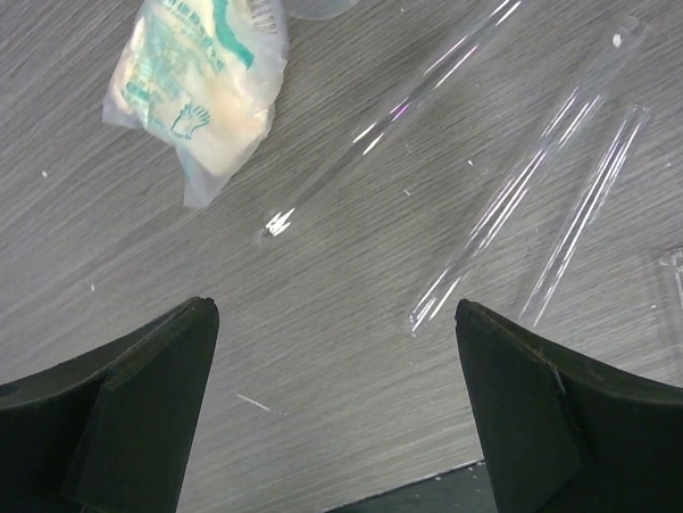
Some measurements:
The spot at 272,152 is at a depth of 23.4 centimetres.
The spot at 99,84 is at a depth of 23.6 centimetres.
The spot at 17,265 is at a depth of 28.3 centimetres.
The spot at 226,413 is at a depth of 29.8 centimetres.
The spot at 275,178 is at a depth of 23.9 centimetres.
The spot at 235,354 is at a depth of 28.1 centimetres.
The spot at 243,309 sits 26.9 centimetres from the camera.
